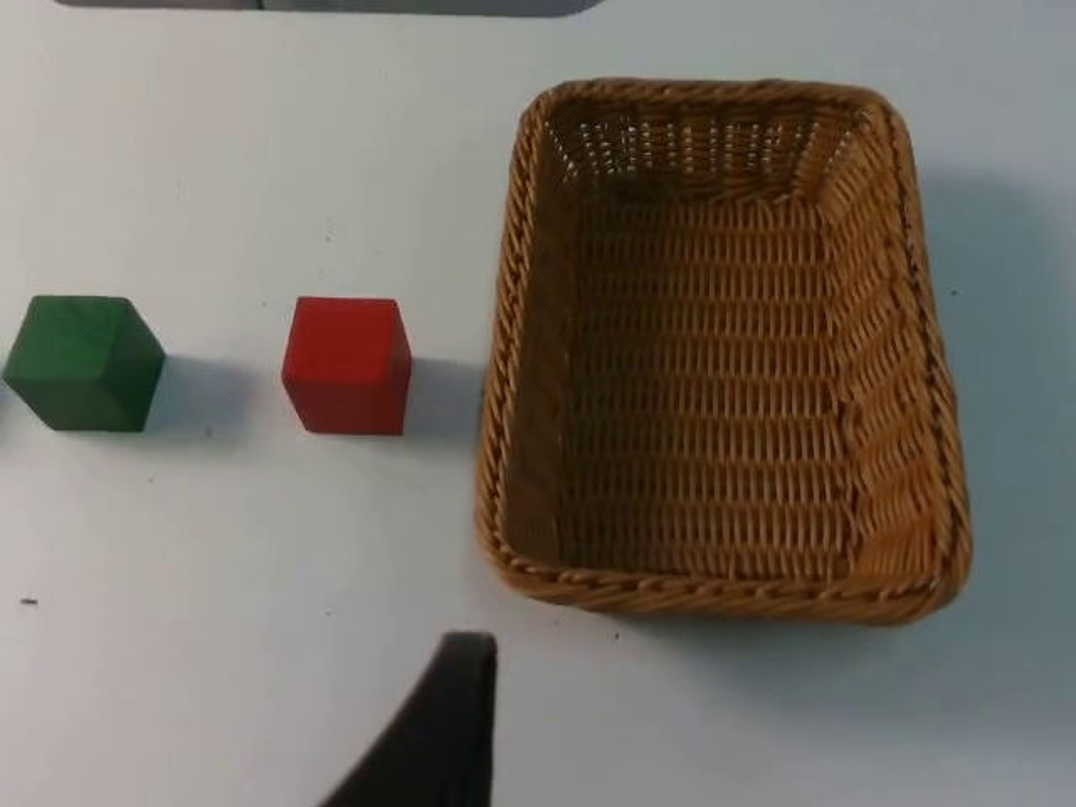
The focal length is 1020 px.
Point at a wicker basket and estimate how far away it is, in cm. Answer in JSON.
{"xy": [718, 411], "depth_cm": 51.6}
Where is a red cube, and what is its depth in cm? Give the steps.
Location: (345, 374)
Endpoints: (345, 433), (349, 300)
Span in pixels = √((349 - 345)² + (433 - 300)²) = 133 px
Physical span ≈ 6.7 cm
Depth = focal length × physical span / span in pixels = 1020 × 6.7 / 133 = 51.4 cm
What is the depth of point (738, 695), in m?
0.445
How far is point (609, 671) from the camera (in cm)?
45.3
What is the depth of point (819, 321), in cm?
54.0
